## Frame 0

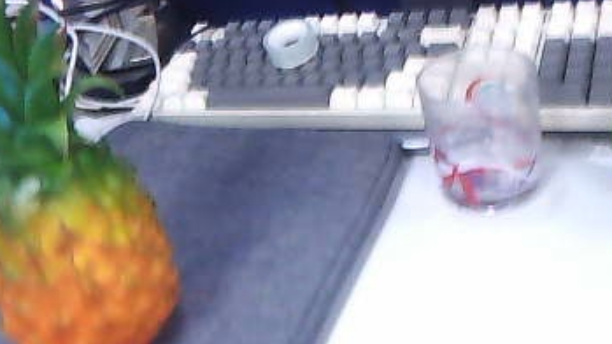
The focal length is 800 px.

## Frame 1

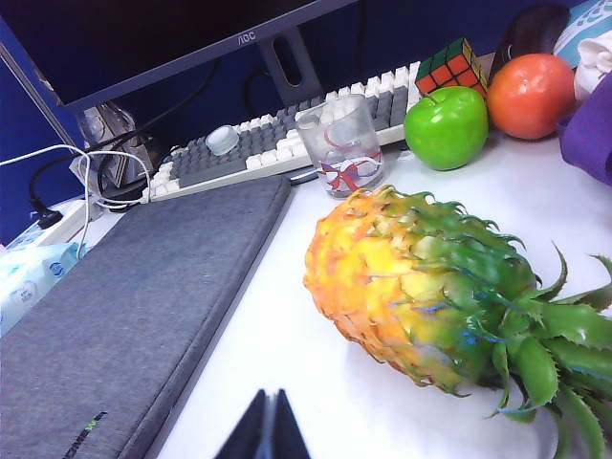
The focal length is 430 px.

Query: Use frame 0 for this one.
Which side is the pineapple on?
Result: left
